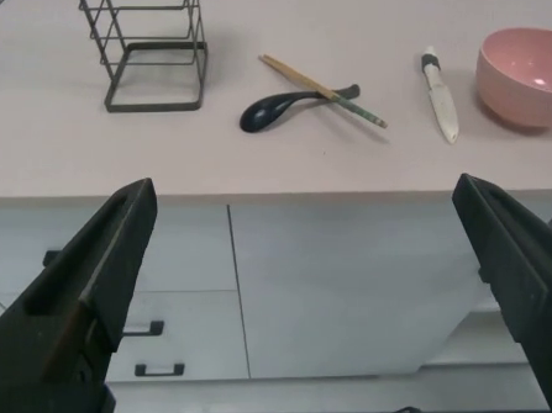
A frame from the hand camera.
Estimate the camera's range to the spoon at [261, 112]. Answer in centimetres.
around 46.2 centimetres

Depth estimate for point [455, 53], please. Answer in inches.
around 24.7 inches

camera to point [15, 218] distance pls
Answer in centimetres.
around 44.4 centimetres

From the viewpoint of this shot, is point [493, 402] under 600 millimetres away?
no

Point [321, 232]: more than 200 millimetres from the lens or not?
yes

